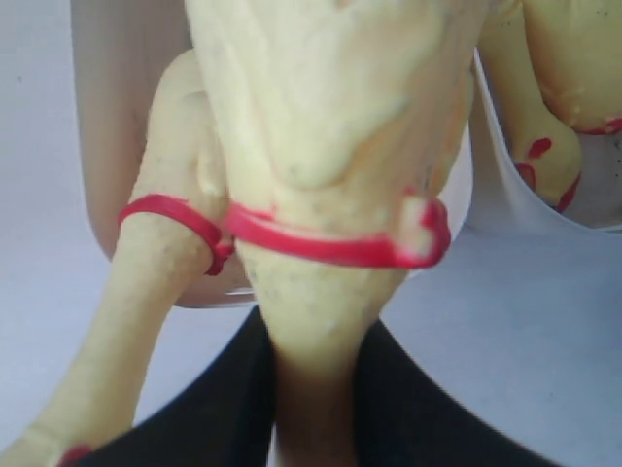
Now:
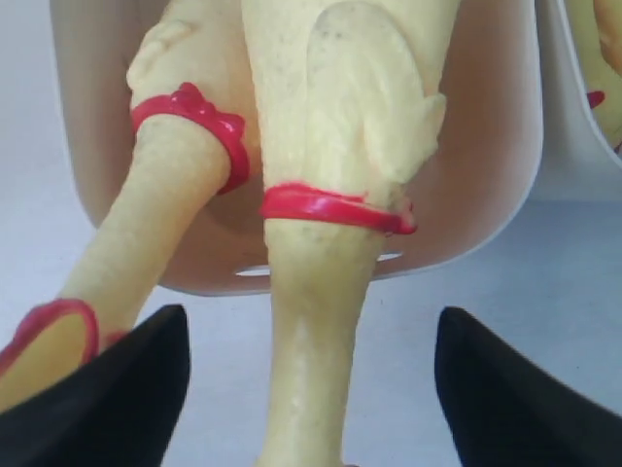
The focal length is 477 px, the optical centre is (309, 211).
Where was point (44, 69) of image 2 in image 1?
[68, 124]
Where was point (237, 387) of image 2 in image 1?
hidden
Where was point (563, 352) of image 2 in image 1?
[532, 378]
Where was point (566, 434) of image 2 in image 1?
on the gripper
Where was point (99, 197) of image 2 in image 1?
[106, 228]
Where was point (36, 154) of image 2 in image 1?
[58, 196]
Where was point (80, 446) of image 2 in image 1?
on the gripper
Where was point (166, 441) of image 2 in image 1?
on the gripper
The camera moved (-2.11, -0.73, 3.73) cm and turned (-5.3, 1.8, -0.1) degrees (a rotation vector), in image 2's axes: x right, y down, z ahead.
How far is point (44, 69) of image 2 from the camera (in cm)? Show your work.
Same point in image 1: (68, 124)
Lens distortion: small
Corrected for the turn = (68, 124) rotated by (5.3, -1.8, 0.1) degrees = (44, 75)
Shift in y = 75 - 69 = 6 px, too small to triangulate
Estimated depth ~ 31.3 cm
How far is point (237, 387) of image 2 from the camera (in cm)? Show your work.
Same point in image 1: hidden, so can't triangulate
Estimated depth ~ 31.5 cm
